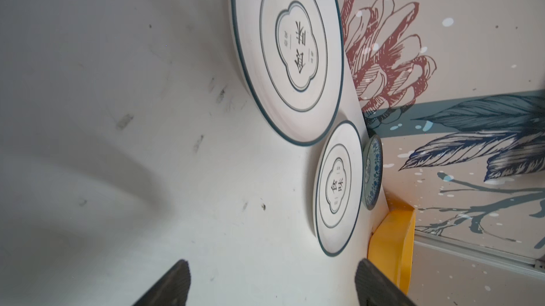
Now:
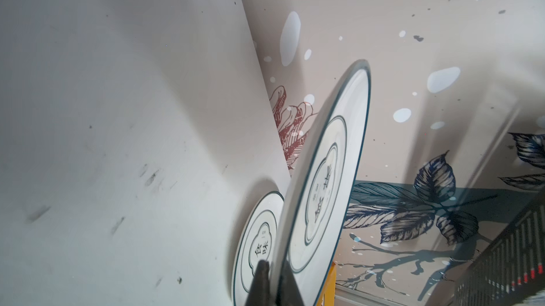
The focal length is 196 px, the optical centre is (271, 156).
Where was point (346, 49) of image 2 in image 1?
out of view
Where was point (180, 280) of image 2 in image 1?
[264, 207]
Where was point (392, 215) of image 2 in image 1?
[511, 141]
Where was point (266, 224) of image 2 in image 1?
[339, 159]
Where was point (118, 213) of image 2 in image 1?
[197, 131]
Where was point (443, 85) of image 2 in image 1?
out of view
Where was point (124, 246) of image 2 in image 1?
[208, 166]
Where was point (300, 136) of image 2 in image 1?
[374, 52]
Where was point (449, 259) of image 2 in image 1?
out of view
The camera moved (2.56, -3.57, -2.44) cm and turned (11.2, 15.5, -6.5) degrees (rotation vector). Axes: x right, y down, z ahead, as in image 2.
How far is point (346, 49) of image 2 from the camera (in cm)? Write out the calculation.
Same point in image 1: out of view, so can't triangulate
Depth by eye ≈ 26.1 cm
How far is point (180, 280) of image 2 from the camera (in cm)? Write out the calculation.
Same point in image 1: (264, 207)
Lens distortion: small, but non-square pixels can throw off triangulation
Depth by eye ≈ 18.2 cm
